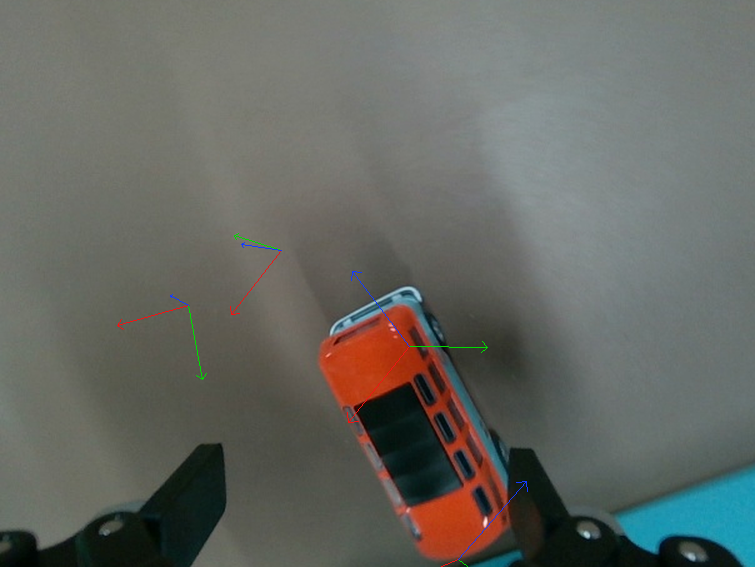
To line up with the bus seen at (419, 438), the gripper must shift right.
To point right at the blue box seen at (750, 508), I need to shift 7.1 inches to the right and 2.2 inches down.
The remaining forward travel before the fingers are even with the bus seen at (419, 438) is 0.9 inches.
